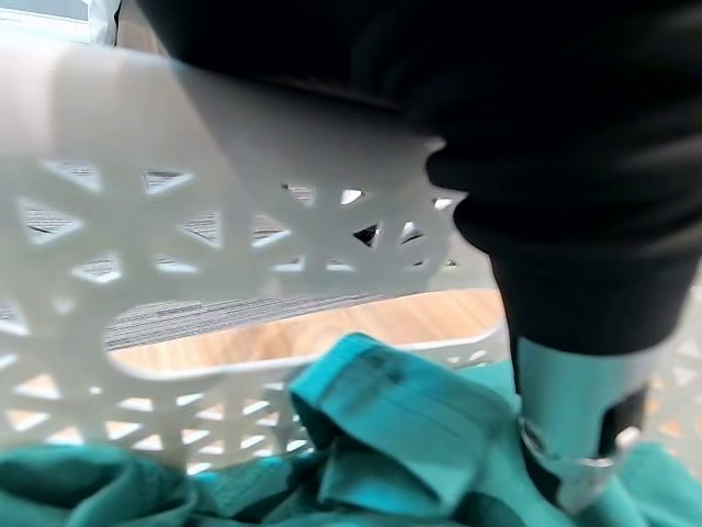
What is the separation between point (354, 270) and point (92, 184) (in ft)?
0.182

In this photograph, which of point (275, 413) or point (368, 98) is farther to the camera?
point (275, 413)

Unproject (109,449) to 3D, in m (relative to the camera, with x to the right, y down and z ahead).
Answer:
(-0.077, 0.051, 0.106)

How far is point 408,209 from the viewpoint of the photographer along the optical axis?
0.084 metres

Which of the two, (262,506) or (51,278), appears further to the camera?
(262,506)

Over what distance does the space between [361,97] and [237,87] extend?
0.022 metres

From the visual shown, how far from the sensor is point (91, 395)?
92 mm

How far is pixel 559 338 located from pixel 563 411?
0.059 ft

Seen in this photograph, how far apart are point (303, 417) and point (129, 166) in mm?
88

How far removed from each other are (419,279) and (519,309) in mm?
33

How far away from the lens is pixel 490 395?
0.108m

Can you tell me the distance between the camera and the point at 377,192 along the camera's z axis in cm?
7.9

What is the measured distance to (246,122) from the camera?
0.063 meters

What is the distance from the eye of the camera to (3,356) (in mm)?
78

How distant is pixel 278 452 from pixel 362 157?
0.349ft

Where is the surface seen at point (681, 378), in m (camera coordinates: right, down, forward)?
(0.152, 0.044, 0.160)

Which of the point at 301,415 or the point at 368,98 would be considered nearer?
the point at 368,98

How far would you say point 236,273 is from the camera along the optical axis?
7.9 centimetres

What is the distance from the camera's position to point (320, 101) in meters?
0.066

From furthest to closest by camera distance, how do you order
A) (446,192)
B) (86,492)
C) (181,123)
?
(86,492), (446,192), (181,123)

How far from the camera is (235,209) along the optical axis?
72mm

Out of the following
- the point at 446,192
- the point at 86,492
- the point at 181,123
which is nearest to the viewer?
the point at 181,123

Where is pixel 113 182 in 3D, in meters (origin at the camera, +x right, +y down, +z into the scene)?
(-0.044, -0.018, 0.062)
